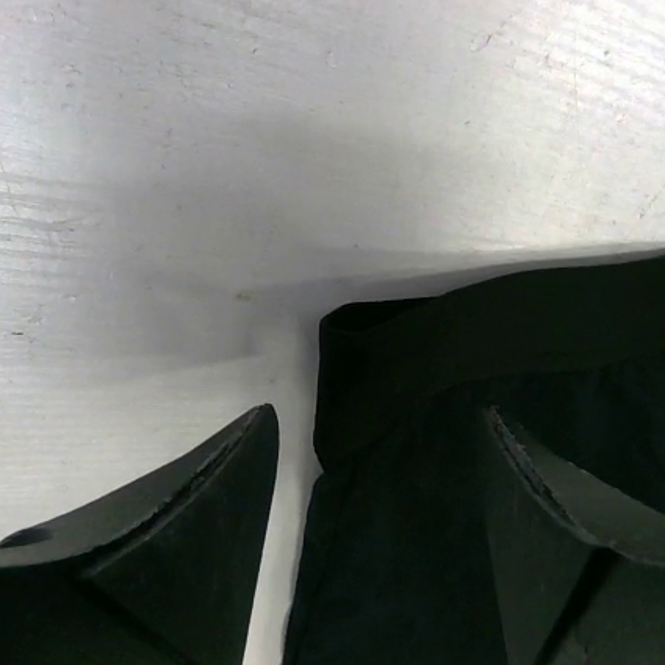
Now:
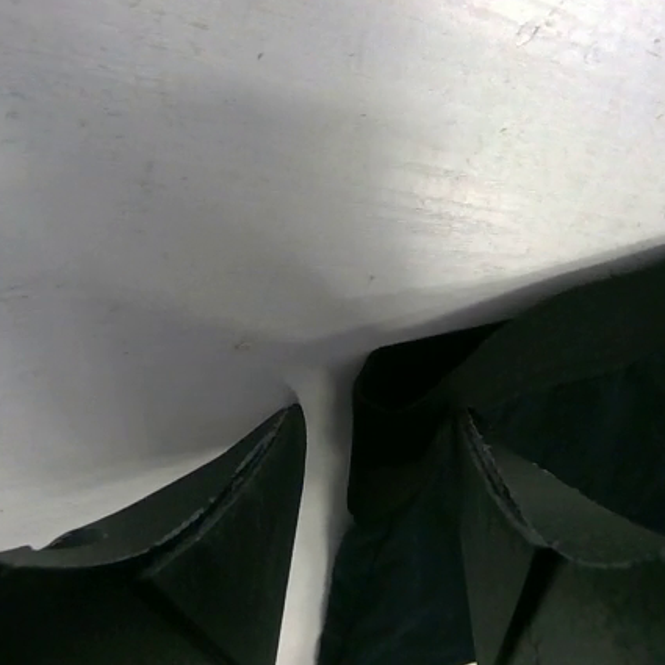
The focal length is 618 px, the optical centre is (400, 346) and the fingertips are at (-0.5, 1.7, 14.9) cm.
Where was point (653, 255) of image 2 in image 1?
[635, 256]
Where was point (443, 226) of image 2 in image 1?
[417, 202]
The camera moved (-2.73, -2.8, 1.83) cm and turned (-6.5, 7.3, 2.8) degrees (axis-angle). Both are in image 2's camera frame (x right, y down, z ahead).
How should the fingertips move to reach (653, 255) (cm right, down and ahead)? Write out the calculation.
Same point in image 1: (635, 256)
Lens distortion: small
Corrected for the turn = (635, 256) rotated by (6.5, -7.3, -2.8) degrees = (547, 178)
Parallax in x = 547 − 653 = -106 px
Pixels from centre = 547 − 400 = 147 px
Depth = (focal length × move right − pixels from centre × move ahead) / parallax = (618 × (-2.73) − 147 × 1.83) / (-106) = (-1687.14 − 269.01) / (-106) = -1956.15 / (-106) = 18.5 cm
Right of the camera = (x − centre x) × depth / focal length = (653 − 400) × 18.5 / 618 = 7.6 cm
Down from the camera = (y − centre y) × depth / focal length = (255 − 346) × 18.5 / 618 = -2.7 cm
Offset = (right, down, depth) − fingertips = (7.6, -2.7, 18.5) − (-0.5, 1.7, 14.9) = (8.1, -4.4, 3.6) cm
Between the fingers? no
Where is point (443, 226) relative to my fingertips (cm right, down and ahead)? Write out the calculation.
Same point in image 1: (417, 202)
Lens distortion: small
Corrected for the turn = (417, 202) rotated by (6.5, -7.3, -2.8) degrees = (328, 126)
Parallax in x = 328 − 443 = -115 px
Pixels from centre = 328 − 400 = -72 px
Depth = (focal length × move right − pixels from centre × move ahead) / parallax = (618 × (-2.73) − (-72) × 1.83) / (-115) = (-1687.14 − (-131.76)) / (-115) = -1555.38 / (-115) = 13.5 cm
Right of the camera = (x − centre x) × depth / focal length = (443 − 400) × 13.5 / 618 = 0.9 cm
Down from the camera = (y − centre y) × depth / focal length = (226 − 346) × 13.5 / 618 = -2.6 cm
Offset = (right, down, depth) − fingertips = (0.9, -2.6, 13.5) − (-0.5, 1.7, 14.9) = (1.4, -4.3, -1.4) cm
Between the fingers? no
